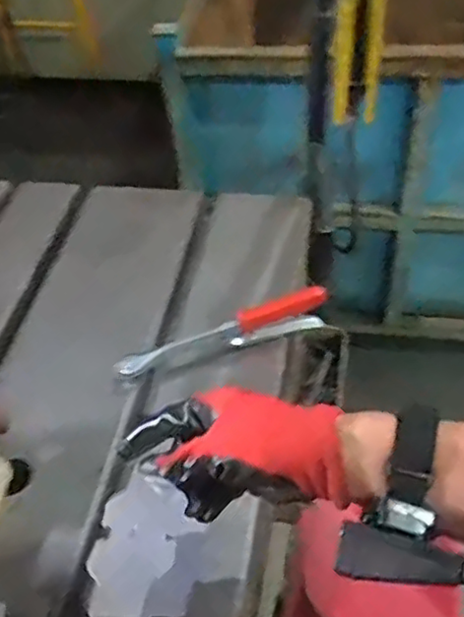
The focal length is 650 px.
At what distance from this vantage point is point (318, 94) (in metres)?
1.015

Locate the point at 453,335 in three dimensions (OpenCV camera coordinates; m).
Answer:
(0.740, 0.090, 2.169)

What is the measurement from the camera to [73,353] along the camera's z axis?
708mm

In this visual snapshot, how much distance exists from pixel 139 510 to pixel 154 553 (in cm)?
3.5

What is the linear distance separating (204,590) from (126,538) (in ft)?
0.392

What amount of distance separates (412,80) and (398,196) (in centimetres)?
42.5

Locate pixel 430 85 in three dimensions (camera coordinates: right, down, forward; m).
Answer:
(0.491, -0.550, 1.627)

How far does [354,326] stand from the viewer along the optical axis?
219.9 cm

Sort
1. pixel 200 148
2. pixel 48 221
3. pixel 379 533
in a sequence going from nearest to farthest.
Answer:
pixel 379 533 → pixel 48 221 → pixel 200 148

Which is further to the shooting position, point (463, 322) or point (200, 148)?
point (463, 322)

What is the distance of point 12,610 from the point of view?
0.492m

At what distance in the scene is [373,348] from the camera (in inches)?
88.32

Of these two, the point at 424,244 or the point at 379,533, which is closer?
the point at 379,533

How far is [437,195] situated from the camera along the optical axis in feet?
6.430

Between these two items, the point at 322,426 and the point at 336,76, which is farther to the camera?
the point at 336,76

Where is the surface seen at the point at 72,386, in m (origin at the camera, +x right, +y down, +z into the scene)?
(-0.170, 0.083, 0.687)

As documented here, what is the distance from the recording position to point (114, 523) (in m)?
0.430

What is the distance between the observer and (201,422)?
441 millimetres

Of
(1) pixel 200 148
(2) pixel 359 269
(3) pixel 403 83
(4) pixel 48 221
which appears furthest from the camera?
(2) pixel 359 269

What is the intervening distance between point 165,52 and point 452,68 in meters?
0.811

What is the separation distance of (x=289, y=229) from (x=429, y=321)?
1455 mm

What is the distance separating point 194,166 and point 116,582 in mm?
1584

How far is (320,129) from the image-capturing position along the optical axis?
1057mm
